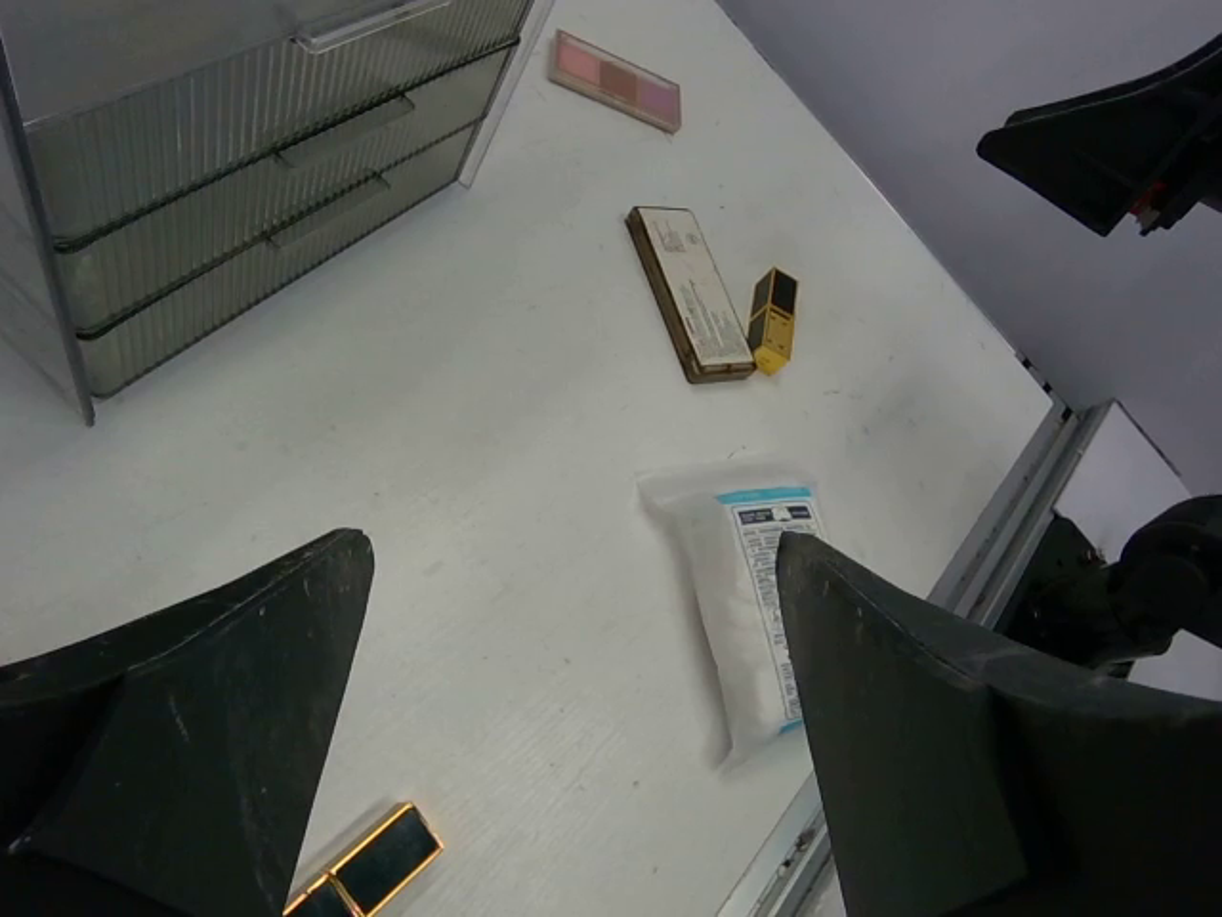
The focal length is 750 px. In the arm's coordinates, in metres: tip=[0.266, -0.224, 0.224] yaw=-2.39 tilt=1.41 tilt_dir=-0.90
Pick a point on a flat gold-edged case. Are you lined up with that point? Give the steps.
Flat gold-edged case: at (688, 291)
Going straight down, the gripper lands at: (366, 721)
Error right in the image ≈ 0.158 m
Error up in the image ≈ 0.278 m
Image right, in the arm's axes = (cos(yaw), sin(yaw)) = (cos(-2.39), sin(-2.39)) = (-0.731, -0.683)
Image up, in the arm's axes = (-sin(yaw), cos(yaw)) = (0.683, -0.731)
Move = error right × image right + error up × image up = 0.158 × (-0.731, -0.683) + 0.278 × (0.683, -0.731) = (0.074, -0.311) m
Goal = tip + move = (0.266, -0.224) + (0.074, -0.311) = (0.340, -0.535) m
Distance to move = √(0.074² + (-0.311)²) = 0.320 m
Lined up (within 0.02 m)? 0.320 ≥ 0.02, so no
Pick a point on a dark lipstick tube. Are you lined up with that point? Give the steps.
Dark lipstick tube: at (363, 870)
Going straight down, the gripper lands at: (366, 721)
Error right in the image ≈ 0.004 m
Error up in the image ≈ -0.056 m
Image right, in the arm's axes = (cos(yaw), sin(yaw)) = (cos(-2.39), sin(-2.39)) = (-0.731, -0.683)
Image up, in the arm's axes = (-sin(yaw), cos(yaw)) = (0.683, -0.731)
Move = error right × image right + error up × image up = 0.004 × (-0.731, -0.683) + (-0.056) × (0.683, -0.731) = (-0.041, 0.038) m
Goal = tip + move = (0.266, -0.224) + (-0.041, 0.038) = (0.225, -0.186) m
Distance to move = √((-0.041)² + 0.038²) = 0.056 m
Lined up (within 0.02 m)? 0.056 ≥ 0.02, so no
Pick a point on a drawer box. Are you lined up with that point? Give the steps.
Drawer box: at (249, 172)
Going straight down, the gripper lands at: (366, 721)
Error right in the image ≈ -0.090 m
Error up in the image ≈ 0.169 m
Image right, in the arm's axes = (cos(yaw), sin(yaw)) = (cos(-2.39), sin(-2.39)) = (-0.731, -0.683)
Image up, in the arm's axes = (-sin(yaw), cos(yaw)) = (0.683, -0.731)
Move = error right × image right + error up × image up = -0.090 × (-0.731, -0.683) + 0.169 × (0.683, -0.731) = (0.181, -0.062) m
Goal = tip + move = (0.266, -0.224) + (0.181, -0.062) = (0.447, -0.286) m
Distance to move = √(0.181² + (-0.062)²) = 0.191 m
Lined up (within 0.02 m)? 0.191 ≥ 0.02, so no
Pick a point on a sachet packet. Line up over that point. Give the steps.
Sachet packet: at (736, 593)
Going straight down, the gripper lands at: (366, 721)
Error right in the image ≈ 0.167 m
Error up in the image ≈ 0.071 m
Image right, in the arm's axes = (cos(yaw), sin(yaw)) = (cos(-2.39), sin(-2.39)) = (-0.731, -0.683)
Image up, in the arm's axes = (-sin(yaw), cos(yaw)) = (0.683, -0.731)
Move = error right × image right + error up × image up = 0.167 × (-0.731, -0.683) + 0.071 × (0.683, -0.731) = (-0.074, -0.166) m
Goal = tip + move = (0.266, -0.224) + (-0.074, -0.166) = (0.192, -0.390) m
Distance to move = √((-0.074)² + (-0.166)²) = 0.182 m
Lined up to begin with (within 0.02 m)? 0.182 ≥ 0.02, so no
